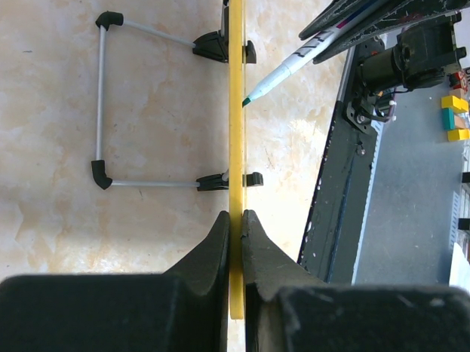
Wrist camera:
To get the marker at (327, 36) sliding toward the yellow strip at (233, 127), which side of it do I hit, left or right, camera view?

Right

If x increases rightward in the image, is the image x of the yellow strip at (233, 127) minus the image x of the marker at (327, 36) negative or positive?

Negative

